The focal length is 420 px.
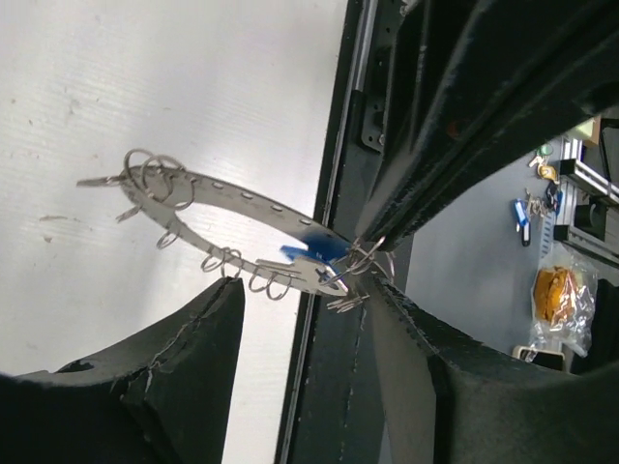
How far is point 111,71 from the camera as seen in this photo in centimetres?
33.5

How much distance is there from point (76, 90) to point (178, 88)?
0.080 meters

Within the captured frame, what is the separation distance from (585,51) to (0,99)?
1.142ft

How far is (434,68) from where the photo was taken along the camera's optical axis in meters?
0.127

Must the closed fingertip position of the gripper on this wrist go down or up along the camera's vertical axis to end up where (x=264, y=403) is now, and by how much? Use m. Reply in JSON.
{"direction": "down", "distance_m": 0.150}

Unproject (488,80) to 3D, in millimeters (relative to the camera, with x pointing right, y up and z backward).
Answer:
(44, 37, -101)

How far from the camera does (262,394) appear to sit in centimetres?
41.1

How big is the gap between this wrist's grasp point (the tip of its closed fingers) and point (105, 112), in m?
0.270

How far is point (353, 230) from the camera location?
48.3cm

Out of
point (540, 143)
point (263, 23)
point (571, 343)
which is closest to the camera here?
point (540, 143)

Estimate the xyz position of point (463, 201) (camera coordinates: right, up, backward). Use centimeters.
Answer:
(22.3, 4.4, -60.5)

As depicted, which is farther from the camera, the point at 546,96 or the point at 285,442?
the point at 285,442

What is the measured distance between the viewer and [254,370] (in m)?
0.407

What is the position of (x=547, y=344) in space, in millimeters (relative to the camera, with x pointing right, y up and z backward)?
(411, -194, -715)

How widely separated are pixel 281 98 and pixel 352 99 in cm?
9.8

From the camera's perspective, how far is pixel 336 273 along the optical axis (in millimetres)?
172

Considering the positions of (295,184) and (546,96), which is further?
(295,184)

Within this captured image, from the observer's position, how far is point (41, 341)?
30.6 cm

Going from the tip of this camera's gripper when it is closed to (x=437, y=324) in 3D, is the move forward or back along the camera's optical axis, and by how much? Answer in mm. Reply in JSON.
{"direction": "back", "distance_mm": 50}

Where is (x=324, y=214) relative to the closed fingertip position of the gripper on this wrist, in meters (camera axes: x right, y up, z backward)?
(0.018, 0.039, -0.311)

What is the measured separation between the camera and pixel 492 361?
7.7cm

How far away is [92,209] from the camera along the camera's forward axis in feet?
1.071

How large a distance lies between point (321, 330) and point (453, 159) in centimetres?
35.8

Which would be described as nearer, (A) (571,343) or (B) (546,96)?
(B) (546,96)

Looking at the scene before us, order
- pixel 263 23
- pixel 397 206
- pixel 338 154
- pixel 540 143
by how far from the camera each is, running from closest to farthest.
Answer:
pixel 540 143, pixel 397 206, pixel 263 23, pixel 338 154

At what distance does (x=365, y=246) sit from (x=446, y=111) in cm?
5.8

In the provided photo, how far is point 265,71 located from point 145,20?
0.382 ft
